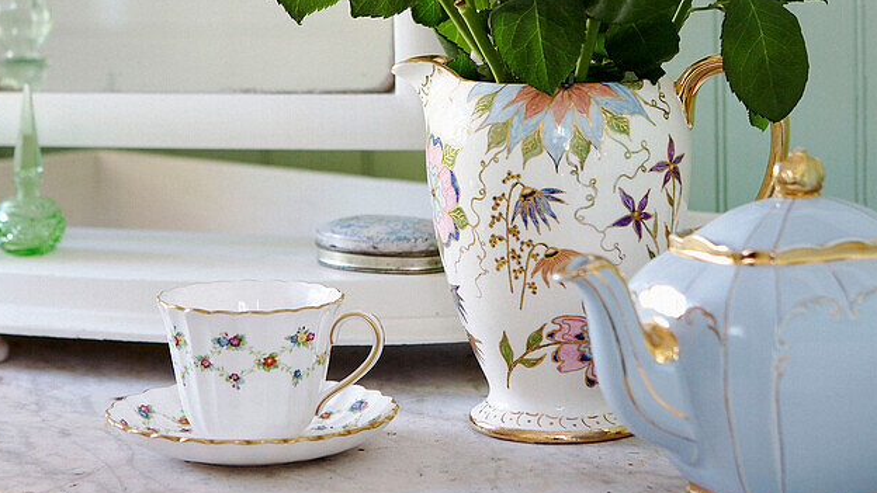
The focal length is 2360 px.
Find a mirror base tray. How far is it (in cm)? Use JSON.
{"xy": [138, 252], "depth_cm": 137.4}
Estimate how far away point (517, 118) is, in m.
1.15
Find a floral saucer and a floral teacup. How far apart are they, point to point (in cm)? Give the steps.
Floral saucer: at (308, 444), depth ≈ 112.3 cm
Floral teacup: at (256, 356), depth ≈ 111.4 cm
Offset in the image plane ≈ 4.9 cm
Depth offset = 112.3 - 111.4 = 0.9 cm
Total distance = √(offset in the image plane² + depth offset²) = √(4.9² + 0.9²) = 5.0 cm
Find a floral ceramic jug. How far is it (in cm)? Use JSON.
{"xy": [544, 221], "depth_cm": 114.7}
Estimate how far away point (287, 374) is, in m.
1.12
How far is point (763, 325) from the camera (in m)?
1.04
